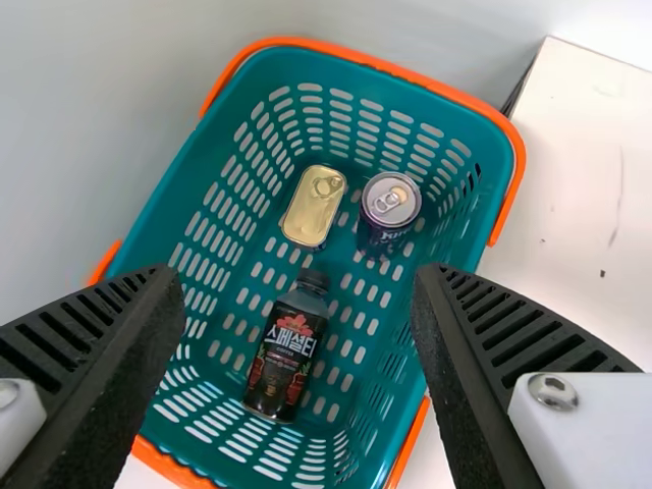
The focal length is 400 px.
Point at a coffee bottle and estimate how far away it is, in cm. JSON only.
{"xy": [287, 351], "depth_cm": 41.6}
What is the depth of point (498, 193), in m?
0.32
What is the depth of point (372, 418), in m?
0.35
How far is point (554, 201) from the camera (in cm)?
37.5
